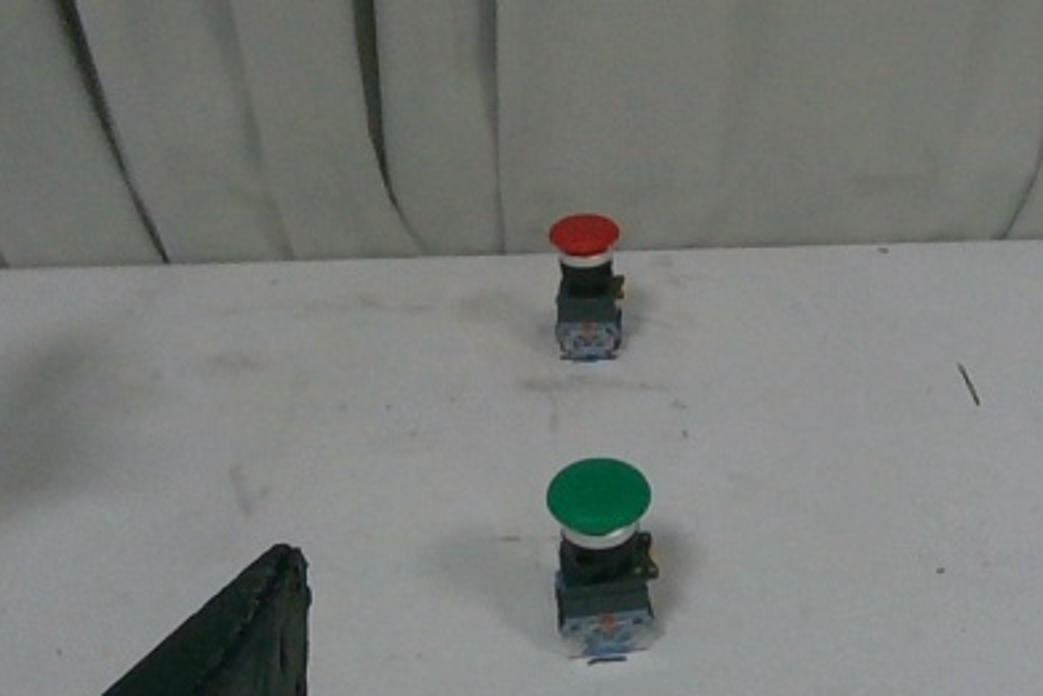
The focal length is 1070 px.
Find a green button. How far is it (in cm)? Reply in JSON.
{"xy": [598, 497], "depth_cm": 39.2}
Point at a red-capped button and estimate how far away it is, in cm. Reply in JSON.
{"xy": [580, 233], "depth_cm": 57.5}
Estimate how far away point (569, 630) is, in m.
0.41
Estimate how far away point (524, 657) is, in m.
0.42
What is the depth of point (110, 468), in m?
0.54
